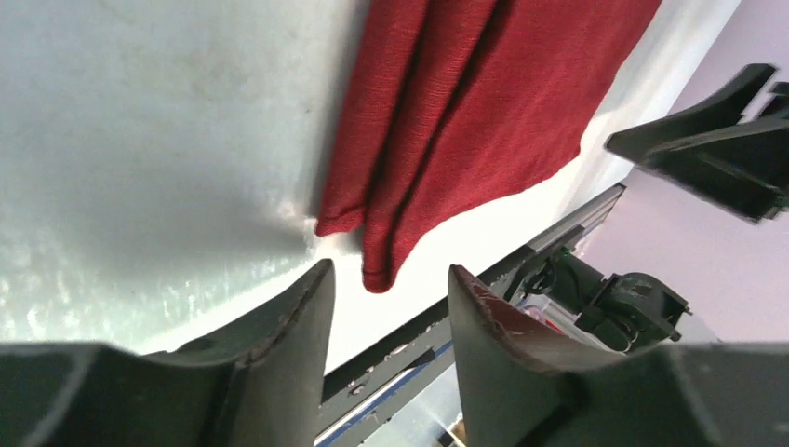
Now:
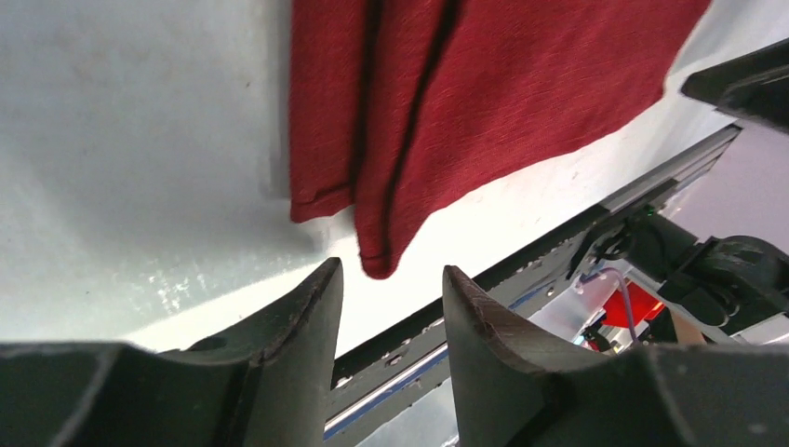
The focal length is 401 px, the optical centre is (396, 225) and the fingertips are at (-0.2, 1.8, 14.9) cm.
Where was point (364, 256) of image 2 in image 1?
[367, 272]
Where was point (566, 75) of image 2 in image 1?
[520, 129]
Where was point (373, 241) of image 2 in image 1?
[377, 257]
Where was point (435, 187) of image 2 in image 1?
[430, 212]
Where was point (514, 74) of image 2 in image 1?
[494, 123]
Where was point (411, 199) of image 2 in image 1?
[412, 221]
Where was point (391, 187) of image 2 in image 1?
[400, 208]
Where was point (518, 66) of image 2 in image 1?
[497, 117]
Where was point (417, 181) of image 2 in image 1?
[420, 204]
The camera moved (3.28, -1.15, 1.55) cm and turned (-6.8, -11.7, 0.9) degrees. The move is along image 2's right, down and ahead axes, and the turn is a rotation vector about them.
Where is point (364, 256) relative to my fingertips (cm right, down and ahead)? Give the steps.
In image 1: (367, 272)
Lens distortion: small
Without the rotation = (367, 272) rotated by (6.8, 11.7, -0.9) degrees = (450, 224)
Disparity in x = 450 - 364 = 86 px
Pixels from centre = 450 - 396 = 54 px
Depth = (focal length × move right - pixels from centre × move ahead) / disparity = (401 × 3.28 - 54 × 1.55) / 86 = (1315.28 - 83.7) / 86 = 1231.58 / 86 = 14.3 cm
Right of the camera = (x - centre x) × depth / focal length = (364 - 396) × 14.3 / 401 = -1.1 cm
Down from the camera = (y - centre y) × depth / focal length = (256 - 225) × 14.3 / 401 = 1.1 cm
Offset = (right, down, depth) - fingertips = (-1.1, 1.1, 14.3) - (-0.2, 1.8, 14.9) = (-0.9, -0.7, -0.6) cm
Between the fingers? yes
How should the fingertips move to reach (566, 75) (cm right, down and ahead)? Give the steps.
In image 1: (520, 129)
Lens distortion: small
Without the rotation = (520, 129) rotated by (6.8, 11.7, -0.9) degrees = (622, 62)
Disparity in x = 622 - 566 = 56 px
Pixels from centre = 622 - 396 = 226 px
Depth = (focal length × move right - pixels from centre × move ahead) / disparity = (401 × 3.28 - 226 × 1.55) / 56 = (1315.28 - 350.3) / 56 = 964.98 / 56 = 17.2 cm
Right of the camera = (x - centre x) × depth / focal length = (566 - 396) × 17.2 / 401 = 7.3 cm
Down from the camera = (y - centre y) × depth / focal length = (75 - 225) × 17.2 / 401 = -6.4 cm
Offset = (right, down, depth) - fingertips = (7.3, -6.4, 17.2) - (-0.2, 1.8, 14.9) = (7.5, -8.2, 2.3) cm
Between the fingers? no
